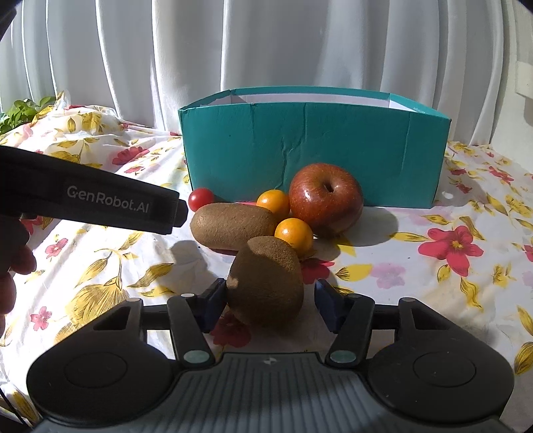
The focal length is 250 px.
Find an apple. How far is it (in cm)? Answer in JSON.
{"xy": [324, 194], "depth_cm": 19.4}
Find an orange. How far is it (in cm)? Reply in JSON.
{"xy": [293, 230], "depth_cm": 18.9}
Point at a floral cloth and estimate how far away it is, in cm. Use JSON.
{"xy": [461, 256], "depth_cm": 18.4}
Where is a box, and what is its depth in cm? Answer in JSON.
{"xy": [247, 140], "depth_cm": 23.0}
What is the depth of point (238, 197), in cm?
27.1
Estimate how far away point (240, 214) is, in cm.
19.9
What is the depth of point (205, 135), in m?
0.232
